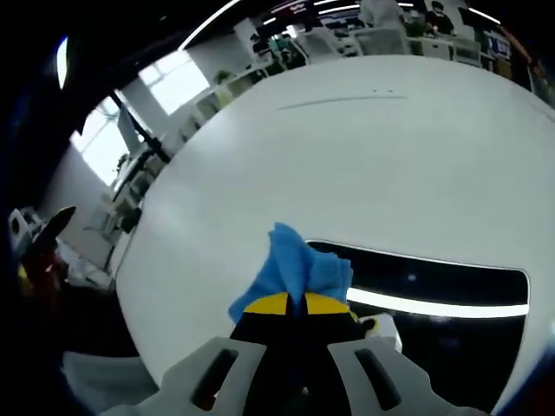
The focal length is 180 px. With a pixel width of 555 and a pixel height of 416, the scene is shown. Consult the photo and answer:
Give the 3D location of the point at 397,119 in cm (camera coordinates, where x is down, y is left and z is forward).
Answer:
(-13.9, -16.4, 21.1)

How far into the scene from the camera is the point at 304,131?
280 mm

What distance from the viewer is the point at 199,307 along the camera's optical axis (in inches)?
6.34

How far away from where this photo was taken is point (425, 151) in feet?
0.525

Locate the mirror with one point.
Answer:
[434,321]

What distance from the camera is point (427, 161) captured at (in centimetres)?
15.2

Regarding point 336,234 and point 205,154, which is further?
point 205,154

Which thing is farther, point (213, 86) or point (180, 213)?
point (213, 86)

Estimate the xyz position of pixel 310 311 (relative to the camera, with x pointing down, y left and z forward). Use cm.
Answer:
(5.0, -1.1, 8.2)

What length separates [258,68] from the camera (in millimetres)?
2700

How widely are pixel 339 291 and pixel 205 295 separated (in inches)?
5.57

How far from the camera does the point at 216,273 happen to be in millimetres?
180

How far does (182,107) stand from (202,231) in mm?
5407

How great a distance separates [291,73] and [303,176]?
2.676 ft

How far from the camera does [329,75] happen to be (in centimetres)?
46.7

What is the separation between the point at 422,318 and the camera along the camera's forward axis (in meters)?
0.081

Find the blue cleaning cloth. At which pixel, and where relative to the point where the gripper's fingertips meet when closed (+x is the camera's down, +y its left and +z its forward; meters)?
(290, 269), offset (-0.019, 0.009, -0.014)

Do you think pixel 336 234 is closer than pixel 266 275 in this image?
No

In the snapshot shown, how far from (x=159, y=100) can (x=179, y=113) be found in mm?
783
